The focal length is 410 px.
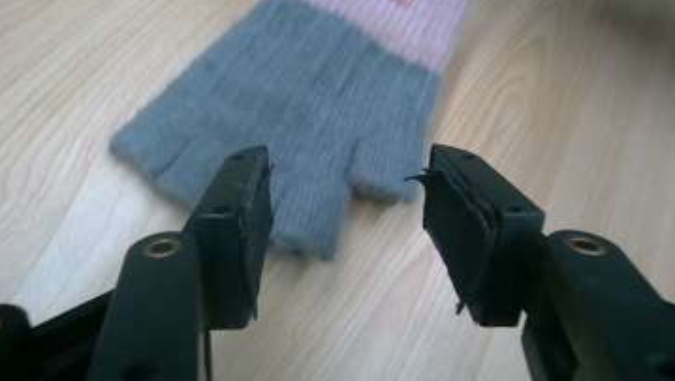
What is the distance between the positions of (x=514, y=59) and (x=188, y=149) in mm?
184

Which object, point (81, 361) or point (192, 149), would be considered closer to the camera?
point (81, 361)

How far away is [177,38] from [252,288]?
156 millimetres

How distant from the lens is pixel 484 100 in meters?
0.217

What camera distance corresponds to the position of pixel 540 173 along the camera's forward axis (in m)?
0.206

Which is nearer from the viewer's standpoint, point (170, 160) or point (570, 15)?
point (170, 160)

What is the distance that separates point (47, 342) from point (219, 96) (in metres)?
0.130

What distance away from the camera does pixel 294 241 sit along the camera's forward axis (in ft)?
0.518

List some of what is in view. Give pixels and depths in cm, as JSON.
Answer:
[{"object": "glove", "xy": [316, 102], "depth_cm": 17.7}]

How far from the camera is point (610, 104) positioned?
23.5 centimetres

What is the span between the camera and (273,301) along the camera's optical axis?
15.6 cm

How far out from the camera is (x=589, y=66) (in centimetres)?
24.4

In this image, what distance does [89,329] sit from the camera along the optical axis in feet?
0.221

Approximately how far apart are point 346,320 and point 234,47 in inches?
5.09

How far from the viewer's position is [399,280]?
0.169 m

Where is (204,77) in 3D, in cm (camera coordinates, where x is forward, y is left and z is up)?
(17.7, 5.9, 5.0)

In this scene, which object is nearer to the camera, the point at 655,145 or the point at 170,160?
the point at 170,160

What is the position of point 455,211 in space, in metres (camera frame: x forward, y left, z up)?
(0.095, -0.027, -0.005)
